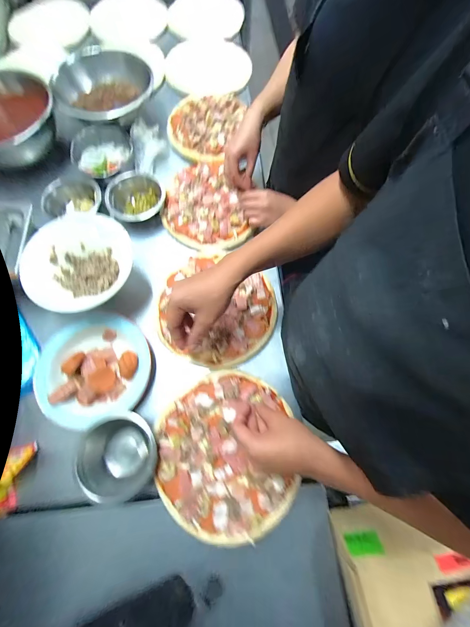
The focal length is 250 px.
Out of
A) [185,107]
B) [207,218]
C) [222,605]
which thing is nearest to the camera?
[222,605]

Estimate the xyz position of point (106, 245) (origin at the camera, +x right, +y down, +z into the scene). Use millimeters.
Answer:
(-264, -139, 519)

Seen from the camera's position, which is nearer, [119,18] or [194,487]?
[194,487]

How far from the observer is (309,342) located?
314mm

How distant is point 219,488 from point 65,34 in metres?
1.388

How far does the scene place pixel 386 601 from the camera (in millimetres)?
334

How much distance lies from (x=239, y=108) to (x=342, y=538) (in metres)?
0.965

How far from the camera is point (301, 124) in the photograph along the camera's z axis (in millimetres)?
447

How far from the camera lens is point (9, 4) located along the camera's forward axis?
0.782m

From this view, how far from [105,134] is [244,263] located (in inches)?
22.39

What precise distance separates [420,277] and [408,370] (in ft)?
0.211

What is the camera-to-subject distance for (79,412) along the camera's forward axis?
17.61 inches

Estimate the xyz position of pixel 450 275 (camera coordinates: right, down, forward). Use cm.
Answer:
(13.5, -2.4, 15.8)

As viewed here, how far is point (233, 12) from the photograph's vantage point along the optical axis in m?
0.860

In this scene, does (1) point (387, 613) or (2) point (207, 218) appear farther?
(2) point (207, 218)

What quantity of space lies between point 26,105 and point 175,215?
1.635ft

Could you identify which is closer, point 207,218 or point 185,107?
point 207,218

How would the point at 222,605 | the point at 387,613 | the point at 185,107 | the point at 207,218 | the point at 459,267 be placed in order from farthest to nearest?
the point at 185,107 > the point at 207,218 > the point at 222,605 > the point at 387,613 > the point at 459,267

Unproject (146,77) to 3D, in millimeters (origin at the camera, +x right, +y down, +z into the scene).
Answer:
(-241, -645, 691)

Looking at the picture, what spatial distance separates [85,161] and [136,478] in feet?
2.311

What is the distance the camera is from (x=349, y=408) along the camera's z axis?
0.800ft

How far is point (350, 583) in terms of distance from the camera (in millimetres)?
362

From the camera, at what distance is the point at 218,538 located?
1.247 feet
